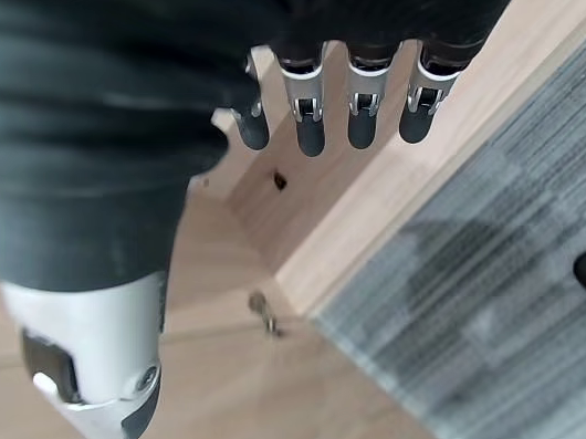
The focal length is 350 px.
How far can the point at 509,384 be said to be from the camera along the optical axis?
1.767 feet

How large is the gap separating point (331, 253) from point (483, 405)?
35.3cm

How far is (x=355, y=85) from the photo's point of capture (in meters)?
0.158

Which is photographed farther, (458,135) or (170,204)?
(458,135)

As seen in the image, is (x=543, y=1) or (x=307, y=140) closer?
(x=307, y=140)

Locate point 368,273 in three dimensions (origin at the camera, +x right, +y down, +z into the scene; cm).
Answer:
(15.2, 10.8, 68.7)

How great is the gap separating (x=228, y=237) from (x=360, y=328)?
0.317 meters

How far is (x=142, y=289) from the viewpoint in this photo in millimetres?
64

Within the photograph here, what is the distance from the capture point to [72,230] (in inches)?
2.04

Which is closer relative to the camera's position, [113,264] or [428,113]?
[113,264]

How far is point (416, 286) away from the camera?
635 mm

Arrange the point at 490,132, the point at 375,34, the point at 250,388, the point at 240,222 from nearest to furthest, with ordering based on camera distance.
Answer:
the point at 375,34, the point at 250,388, the point at 490,132, the point at 240,222

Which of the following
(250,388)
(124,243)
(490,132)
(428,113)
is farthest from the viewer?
(490,132)

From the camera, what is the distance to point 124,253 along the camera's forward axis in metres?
0.058

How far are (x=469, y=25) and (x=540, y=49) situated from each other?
597mm

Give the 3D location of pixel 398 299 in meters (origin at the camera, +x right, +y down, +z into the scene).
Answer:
(0.200, 0.151, 0.649)

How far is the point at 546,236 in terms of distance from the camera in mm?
537

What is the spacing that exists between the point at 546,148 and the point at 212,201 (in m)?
0.595

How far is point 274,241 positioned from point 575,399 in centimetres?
55.9

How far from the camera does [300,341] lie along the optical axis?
65.3 cm

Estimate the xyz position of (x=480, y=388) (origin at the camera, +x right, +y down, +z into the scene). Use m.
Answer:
(0.307, 0.277, 0.560)

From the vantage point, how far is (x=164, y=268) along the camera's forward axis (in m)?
0.069

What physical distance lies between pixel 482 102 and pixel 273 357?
1.766ft
